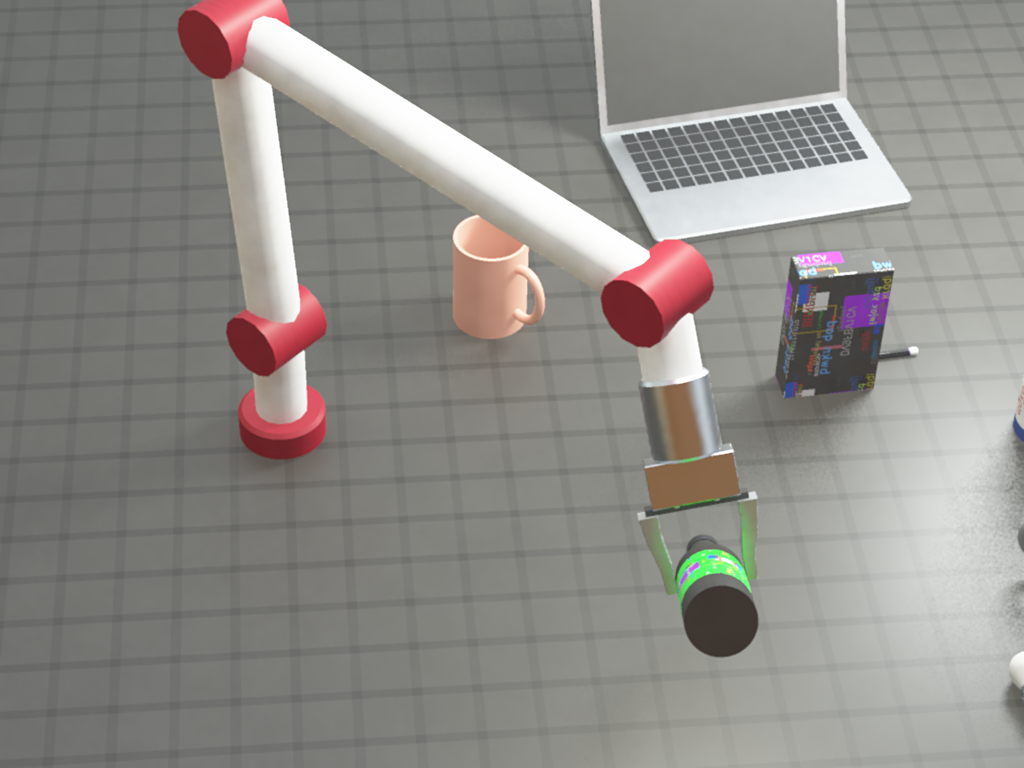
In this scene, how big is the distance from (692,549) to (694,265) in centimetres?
25.1

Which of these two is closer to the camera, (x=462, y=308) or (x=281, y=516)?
(x=281, y=516)

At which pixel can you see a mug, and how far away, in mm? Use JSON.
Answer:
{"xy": [491, 281], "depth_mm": 2330}

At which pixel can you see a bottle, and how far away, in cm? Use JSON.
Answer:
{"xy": [715, 598], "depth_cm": 183.1}

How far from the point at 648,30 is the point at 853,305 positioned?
1.686 ft

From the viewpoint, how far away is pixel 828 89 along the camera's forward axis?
8.821 feet

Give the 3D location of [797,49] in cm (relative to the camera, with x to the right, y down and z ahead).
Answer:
(33.3, -39.0, 266.1)

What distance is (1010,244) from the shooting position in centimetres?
251.9

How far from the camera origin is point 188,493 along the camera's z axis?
2205mm

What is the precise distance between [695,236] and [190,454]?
24.51 inches

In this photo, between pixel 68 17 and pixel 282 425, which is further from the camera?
pixel 68 17

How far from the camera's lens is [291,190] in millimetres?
2562

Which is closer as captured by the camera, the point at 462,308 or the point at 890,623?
the point at 890,623

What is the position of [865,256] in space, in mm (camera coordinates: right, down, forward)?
(348, -125, 2245)

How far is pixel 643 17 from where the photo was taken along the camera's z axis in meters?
2.60

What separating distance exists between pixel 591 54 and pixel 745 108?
0.22 metres

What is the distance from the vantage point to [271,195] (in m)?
2.06

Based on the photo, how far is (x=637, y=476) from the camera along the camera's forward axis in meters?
2.24

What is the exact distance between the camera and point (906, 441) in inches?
89.82
